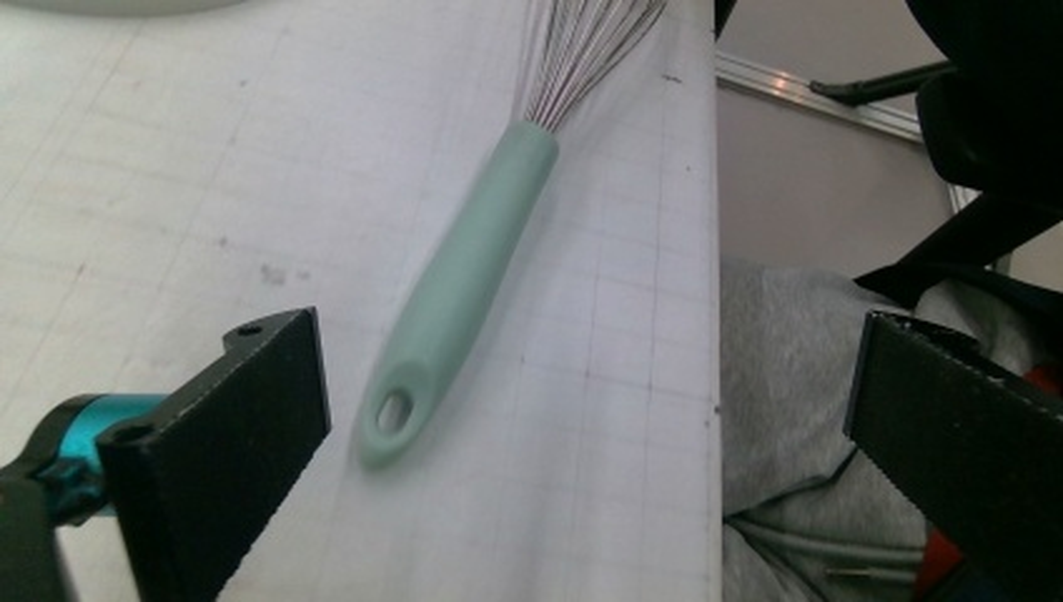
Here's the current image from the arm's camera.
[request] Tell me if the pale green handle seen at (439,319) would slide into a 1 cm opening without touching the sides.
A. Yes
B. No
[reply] B.
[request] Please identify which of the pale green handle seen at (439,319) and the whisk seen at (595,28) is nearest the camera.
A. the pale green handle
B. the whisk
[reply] A.
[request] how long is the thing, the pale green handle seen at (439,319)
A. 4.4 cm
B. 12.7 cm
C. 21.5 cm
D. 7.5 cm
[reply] B.
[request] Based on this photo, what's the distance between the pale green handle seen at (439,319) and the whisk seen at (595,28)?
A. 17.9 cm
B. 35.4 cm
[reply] A.
